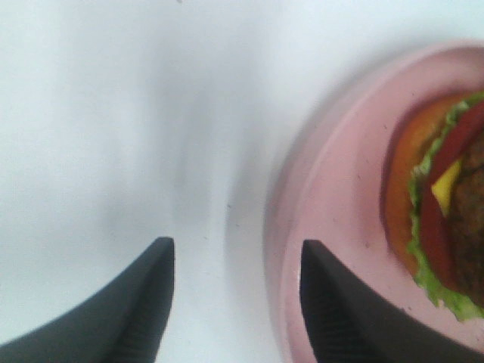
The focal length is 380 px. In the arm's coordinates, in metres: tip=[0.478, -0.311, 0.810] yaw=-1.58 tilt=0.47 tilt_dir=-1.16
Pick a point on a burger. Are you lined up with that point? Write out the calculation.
Burger: pixel (446, 212)
Spot straight below the gripper: (194, 223)
Offset right in the image ≈ 0.098 m
Offset up in the image ≈ 0.005 m
Image right, in the arm's axes = (cos(yaw), sin(yaw)) = (cos(-1.58), sin(-1.58)) = (-0.009, -1.000)
Image up, in the arm's axes = (-sin(yaw), cos(yaw)) = (1.000, -0.009)
Move = offset right × image right + offset up × image up = 0.098 × (-0.009, -1.000) + 0.005 × (1.000, -0.009) = (0.004, -0.098) m
Target = tip + move = (0.478, -0.311) + (0.004, -0.098) = (0.482, -0.409) m
Distance to move = √(0.004² + (-0.098)²) = 0.098 m
Lined up (within 0.02 m)? 0.098 ≥ 0.02, so no
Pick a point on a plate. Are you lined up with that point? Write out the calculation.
Plate: pixel (333, 228)
Spot straight below the gripper: (194, 223)
Offset right in the image ≈ 0.067 m
Offset up in the image ≈ -0.008 m
Image right, in the arm's axes = (cos(yaw), sin(yaw)) = (cos(-1.58), sin(-1.58)) = (-0.009, -1.000)
Image up, in the arm's axes = (-sin(yaw), cos(yaw)) = (1.000, -0.009)
Move = offset right × image right + offset up × image up = 0.067 × (-0.009, -1.000) + (-0.008) × (1.000, -0.009) = (-0.009, -0.067) m
Target = tip + move = (0.478, -0.311) + (-0.009, -0.067) = (0.469, -0.378) m
Distance to move = √((-0.009)² + (-0.067)²) = 0.068 m
Lined up (within 0.02 m)? 0.068 ≥ 0.02, so no
